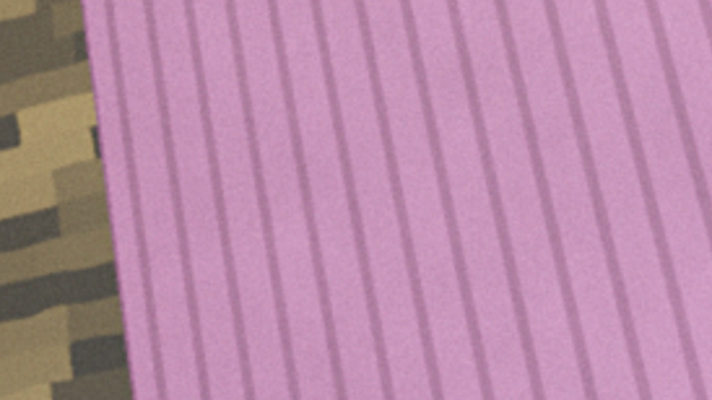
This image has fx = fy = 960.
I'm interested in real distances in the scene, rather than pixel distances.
how far between pixel column 310, row 367 and pixel column 466, row 206
Round it. Answer: 5 centimeters
how far between pixel column 294, row 331 and pixel column 619, row 255
Round it. Answer: 8 centimeters
how far between pixel column 456, row 375 and pixel column 320, row 312
Round it. Answer: 4 centimeters
Pixel column 456, row 375 — depth? Round it. Answer: 22 centimeters
the depth at pixel column 310, row 367? Round it. Answer: 23 centimeters
Where along the depth axis is pixel column 294, row 331, counting from the camera? Round it. Answer: 23 centimeters
Where along the depth axis is pixel column 619, row 255, counting from the camera? Round it. Answer: 22 centimeters
